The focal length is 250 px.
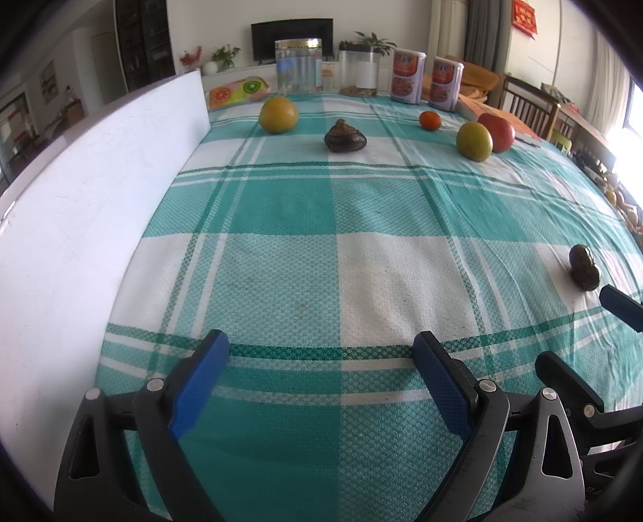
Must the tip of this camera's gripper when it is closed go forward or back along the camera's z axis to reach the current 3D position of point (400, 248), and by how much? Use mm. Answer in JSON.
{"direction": "forward", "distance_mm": 22}

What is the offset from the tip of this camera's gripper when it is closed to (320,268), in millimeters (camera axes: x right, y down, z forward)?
(2, -33, 13)

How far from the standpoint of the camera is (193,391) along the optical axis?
0.072m

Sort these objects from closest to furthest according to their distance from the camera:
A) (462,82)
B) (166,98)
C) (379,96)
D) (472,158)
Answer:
(166,98)
(472,158)
(379,96)
(462,82)

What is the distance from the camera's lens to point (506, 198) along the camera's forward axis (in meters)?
0.199

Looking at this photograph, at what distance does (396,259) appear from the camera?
0.146 meters

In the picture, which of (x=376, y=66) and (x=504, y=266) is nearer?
(x=504, y=266)

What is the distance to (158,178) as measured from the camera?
18.4 cm

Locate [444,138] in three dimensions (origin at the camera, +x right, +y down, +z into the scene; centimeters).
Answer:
(17.9, -18.0, 28.6)

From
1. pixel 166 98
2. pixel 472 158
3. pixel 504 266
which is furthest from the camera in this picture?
pixel 472 158

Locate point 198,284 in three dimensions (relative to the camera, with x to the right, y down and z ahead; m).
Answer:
(-0.072, 0.012, 0.137)

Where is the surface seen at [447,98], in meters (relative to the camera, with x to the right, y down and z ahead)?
(0.266, -0.345, 0.373)

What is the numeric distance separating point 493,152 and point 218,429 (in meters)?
0.440

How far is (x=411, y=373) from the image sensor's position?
0.102 m

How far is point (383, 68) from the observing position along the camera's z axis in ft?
1.282

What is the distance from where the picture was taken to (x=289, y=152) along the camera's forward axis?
23.7 centimetres

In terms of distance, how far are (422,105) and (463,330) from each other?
1.614 ft

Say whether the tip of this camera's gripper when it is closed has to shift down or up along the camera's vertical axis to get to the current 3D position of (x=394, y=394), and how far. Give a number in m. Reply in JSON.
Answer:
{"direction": "down", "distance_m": 0.023}

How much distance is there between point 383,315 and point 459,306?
4.7cm

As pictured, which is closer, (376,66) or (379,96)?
(376,66)

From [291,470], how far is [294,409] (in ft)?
0.094

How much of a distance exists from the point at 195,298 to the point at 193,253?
0.036 meters

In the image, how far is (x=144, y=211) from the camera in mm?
166

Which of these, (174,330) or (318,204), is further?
(318,204)

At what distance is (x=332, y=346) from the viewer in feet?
0.374

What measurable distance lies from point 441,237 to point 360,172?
95 mm

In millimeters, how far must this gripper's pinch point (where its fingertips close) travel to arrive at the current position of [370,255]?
55
